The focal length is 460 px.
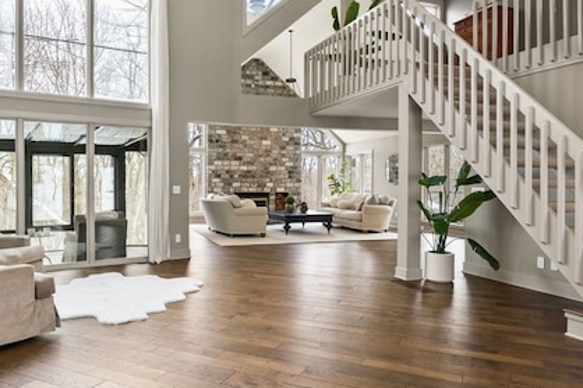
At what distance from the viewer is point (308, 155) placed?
1452cm

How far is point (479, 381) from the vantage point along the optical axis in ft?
9.28

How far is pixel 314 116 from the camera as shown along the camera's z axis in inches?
322

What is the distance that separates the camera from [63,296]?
4434 mm

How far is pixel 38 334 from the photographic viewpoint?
3.27 metres

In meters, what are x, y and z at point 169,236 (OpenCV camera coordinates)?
(-1.86, 0.65, 6.84)

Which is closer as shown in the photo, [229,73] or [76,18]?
[76,18]

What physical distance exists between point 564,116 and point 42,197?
20.4ft

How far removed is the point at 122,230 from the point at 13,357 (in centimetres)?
373

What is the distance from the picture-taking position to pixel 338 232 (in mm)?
10540

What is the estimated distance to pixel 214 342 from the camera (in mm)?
3347

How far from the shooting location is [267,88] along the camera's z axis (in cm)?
1322

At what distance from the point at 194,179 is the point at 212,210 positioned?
124 inches

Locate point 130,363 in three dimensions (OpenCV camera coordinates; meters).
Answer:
(-1.05, 1.10, 2.90)

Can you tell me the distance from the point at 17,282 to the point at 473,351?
324cm

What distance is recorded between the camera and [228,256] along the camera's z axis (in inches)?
287

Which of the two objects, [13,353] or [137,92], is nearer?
[13,353]

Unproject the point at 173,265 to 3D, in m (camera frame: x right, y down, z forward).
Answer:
(-1.67, 1.01, 6.34)

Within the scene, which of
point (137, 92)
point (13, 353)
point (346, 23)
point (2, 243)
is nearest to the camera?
point (13, 353)

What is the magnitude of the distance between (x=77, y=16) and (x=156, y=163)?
2.31 meters

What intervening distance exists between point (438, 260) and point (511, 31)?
3.46 m

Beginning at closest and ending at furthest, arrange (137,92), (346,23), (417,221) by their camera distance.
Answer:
(417,221), (137,92), (346,23)

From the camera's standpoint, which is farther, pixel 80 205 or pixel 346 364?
pixel 80 205
